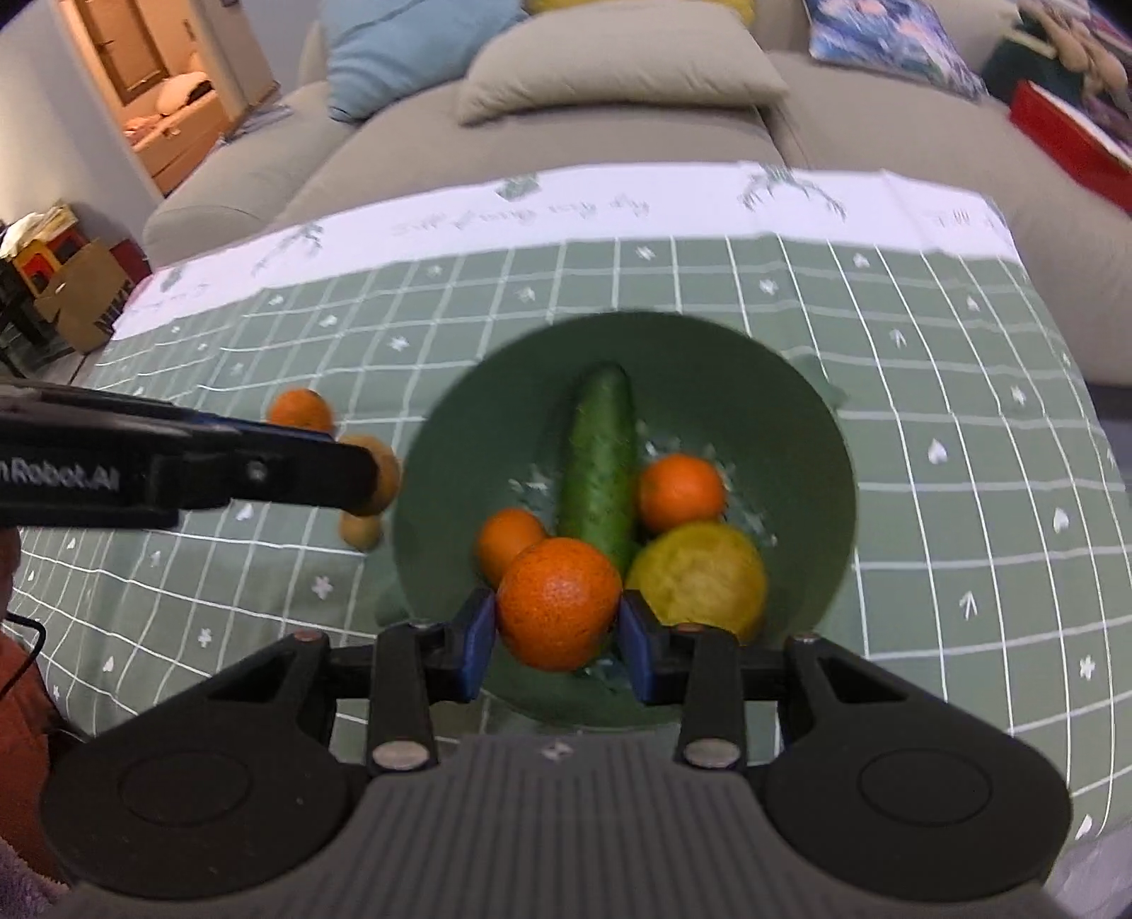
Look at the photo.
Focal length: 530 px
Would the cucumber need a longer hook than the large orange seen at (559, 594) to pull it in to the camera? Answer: yes
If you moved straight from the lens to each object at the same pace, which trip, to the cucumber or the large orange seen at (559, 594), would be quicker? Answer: the large orange
